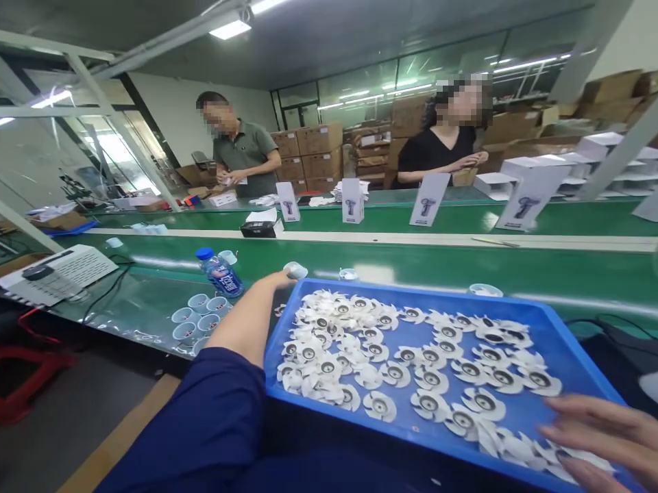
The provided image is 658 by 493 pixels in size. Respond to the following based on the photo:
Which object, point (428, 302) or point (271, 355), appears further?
point (428, 302)

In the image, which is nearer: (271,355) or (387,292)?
(271,355)

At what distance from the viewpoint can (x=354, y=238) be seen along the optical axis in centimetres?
88.5

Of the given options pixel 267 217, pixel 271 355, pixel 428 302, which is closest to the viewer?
pixel 271 355

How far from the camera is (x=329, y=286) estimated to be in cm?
52.9

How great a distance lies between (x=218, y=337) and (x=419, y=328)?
392mm

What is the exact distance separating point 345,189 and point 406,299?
577 mm

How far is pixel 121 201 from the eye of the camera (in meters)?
1.51

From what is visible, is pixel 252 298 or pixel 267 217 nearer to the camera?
pixel 252 298

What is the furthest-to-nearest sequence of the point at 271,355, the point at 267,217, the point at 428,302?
1. the point at 267,217
2. the point at 428,302
3. the point at 271,355

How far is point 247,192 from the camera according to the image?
145.1cm

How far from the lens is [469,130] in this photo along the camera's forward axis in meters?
1.40

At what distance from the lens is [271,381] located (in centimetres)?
38.0

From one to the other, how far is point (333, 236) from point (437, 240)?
0.35m

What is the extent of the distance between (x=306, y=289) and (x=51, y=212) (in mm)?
1936

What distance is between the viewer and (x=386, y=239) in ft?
2.79

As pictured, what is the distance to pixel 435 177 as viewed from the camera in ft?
2.58

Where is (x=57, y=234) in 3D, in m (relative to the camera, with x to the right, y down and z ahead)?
(-1.810, -0.112, 1.102)

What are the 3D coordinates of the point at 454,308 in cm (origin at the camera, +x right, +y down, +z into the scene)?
(25.2, 17.0, 51.2)

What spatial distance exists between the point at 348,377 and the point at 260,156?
1.46m

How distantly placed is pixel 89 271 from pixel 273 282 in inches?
32.27

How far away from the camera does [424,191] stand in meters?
0.83

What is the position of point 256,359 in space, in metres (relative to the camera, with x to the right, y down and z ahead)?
(-0.106, 0.218, 0.297)
